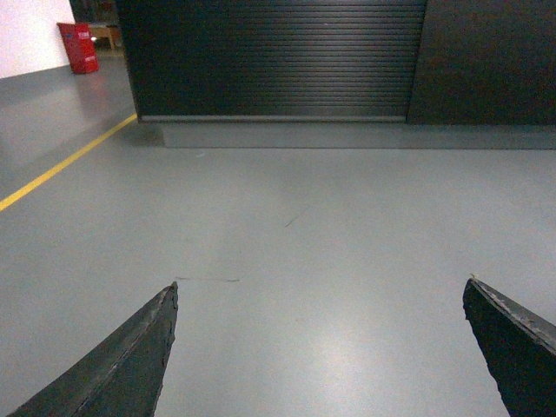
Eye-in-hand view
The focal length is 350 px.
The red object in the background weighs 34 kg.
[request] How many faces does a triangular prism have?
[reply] Five faces
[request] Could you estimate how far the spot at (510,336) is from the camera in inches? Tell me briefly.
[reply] The depth is 3.1 inches.
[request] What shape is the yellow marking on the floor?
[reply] It is a long, straight, narrow stripe.
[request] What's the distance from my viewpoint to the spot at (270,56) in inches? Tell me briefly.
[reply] The spot at (270,56) sits about 65.3 inches away.
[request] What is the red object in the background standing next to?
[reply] It is standing next to the white wall at the upper left.
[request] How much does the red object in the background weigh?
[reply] The red object weighs 34 kg.
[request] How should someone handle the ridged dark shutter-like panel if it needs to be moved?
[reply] Check that nothing is in its way, keep fingers clear of its edges and ridges, and move it slowly.
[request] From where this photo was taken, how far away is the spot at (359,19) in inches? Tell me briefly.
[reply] 61.4 inches from the camera.
